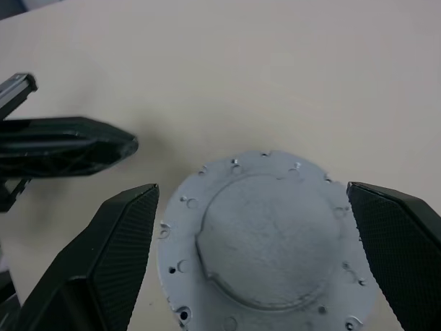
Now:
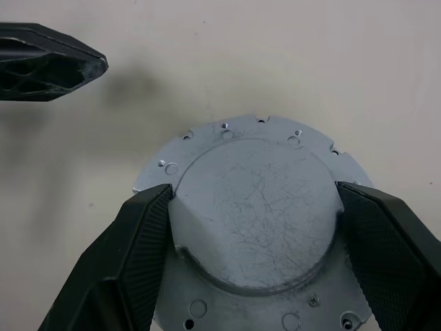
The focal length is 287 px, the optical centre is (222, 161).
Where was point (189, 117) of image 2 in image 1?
[200, 166]
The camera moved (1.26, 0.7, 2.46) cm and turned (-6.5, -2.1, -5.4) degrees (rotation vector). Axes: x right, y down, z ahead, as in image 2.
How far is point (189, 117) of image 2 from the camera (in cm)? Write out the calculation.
Same point in image 1: (200, 166)
Lens distortion: small
Corrected for the turn = (200, 166) rotated by (6.5, 2.1, 5.4) degrees = (212, 132)
Parallax in x = 212 - 189 = 23 px
Pixels from centre = 212 - 222 = -10 px
Depth = (focal length · move right - pixels from centre · move ahead) / parallax = (287 · 1.26 - (-10) · 2.46) / 23 = (361.62 - (-24.6)) / 23 = 386.22 / 23 = 16.8 cm
